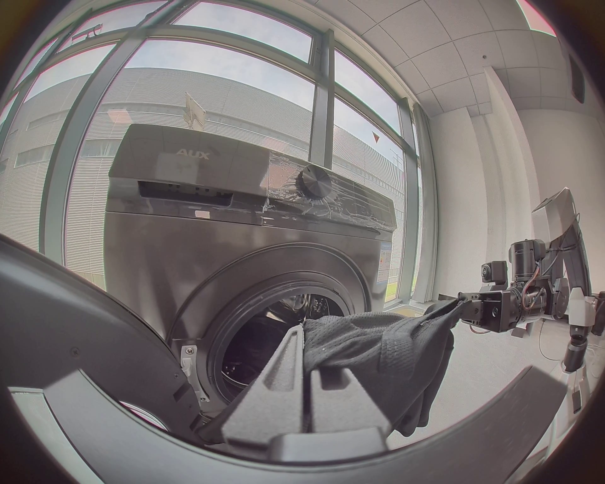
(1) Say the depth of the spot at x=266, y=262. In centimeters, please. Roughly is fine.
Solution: 25 cm
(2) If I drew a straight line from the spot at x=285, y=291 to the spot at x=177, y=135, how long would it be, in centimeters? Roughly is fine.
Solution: 29 cm
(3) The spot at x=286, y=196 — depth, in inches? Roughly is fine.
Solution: 10 in
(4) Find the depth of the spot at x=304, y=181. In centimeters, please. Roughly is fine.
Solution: 26 cm
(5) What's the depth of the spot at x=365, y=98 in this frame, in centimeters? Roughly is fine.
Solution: 126 cm
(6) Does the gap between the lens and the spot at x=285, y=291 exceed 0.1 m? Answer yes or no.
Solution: yes
